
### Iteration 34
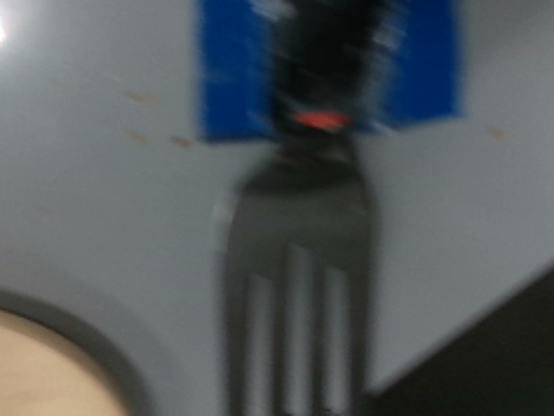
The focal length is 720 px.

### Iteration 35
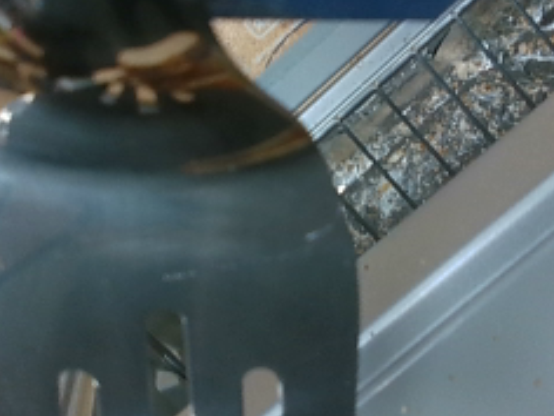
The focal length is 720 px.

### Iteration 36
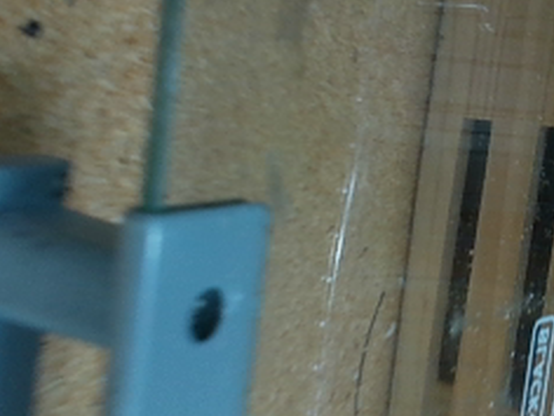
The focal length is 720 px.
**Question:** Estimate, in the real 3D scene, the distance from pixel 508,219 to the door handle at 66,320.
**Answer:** around 17.1cm

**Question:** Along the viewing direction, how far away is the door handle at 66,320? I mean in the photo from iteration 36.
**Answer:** around 9.1cm

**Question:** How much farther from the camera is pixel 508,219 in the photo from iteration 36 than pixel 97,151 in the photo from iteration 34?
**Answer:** 5.1cm

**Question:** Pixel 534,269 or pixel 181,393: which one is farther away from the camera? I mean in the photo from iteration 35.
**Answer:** pixel 181,393

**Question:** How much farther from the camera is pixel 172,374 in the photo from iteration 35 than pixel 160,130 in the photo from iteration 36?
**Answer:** 19.1cm

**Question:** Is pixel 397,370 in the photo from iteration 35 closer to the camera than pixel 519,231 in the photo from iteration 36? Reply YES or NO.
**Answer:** YES

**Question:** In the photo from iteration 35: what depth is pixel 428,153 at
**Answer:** around 32.1cm

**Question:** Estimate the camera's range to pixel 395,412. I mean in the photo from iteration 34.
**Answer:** around 24.0cm

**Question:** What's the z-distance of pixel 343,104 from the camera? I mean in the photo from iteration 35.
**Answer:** around 30.2cm

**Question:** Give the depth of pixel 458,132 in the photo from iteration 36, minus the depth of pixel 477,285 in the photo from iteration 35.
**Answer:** 8.9cm

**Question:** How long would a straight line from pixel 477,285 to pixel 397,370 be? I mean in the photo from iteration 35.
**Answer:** around 2.5cm

